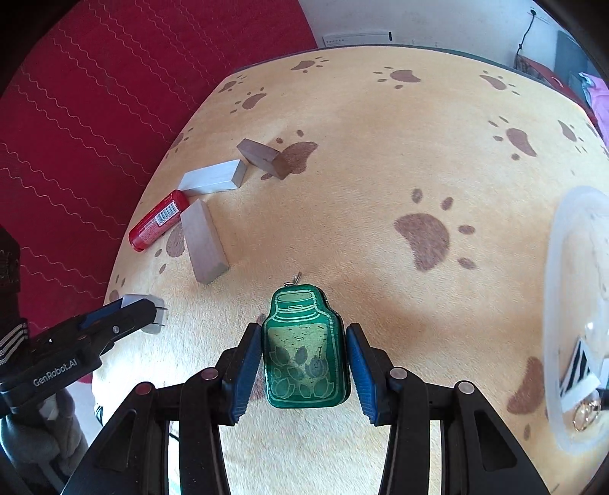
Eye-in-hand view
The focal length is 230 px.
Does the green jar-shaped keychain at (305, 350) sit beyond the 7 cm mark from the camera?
Yes.

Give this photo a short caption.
Gripper around a green jar-shaped item

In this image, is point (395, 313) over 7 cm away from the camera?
Yes.

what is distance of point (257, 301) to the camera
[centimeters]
17.8

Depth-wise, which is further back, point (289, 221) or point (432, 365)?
point (289, 221)

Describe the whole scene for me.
A black gripper with blue-lined fingers is positioned around a green jar-shaped item on a tan surface printed with brown paw prints. Several blocks and a small red item lie further back on the left, and a clear container holding a few things is at the right edge. Another black robotic arm reaches in from the left, with red stitched fabric behind it.

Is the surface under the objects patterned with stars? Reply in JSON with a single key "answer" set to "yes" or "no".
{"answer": "no"}

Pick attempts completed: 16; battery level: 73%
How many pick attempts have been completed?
16 attempts

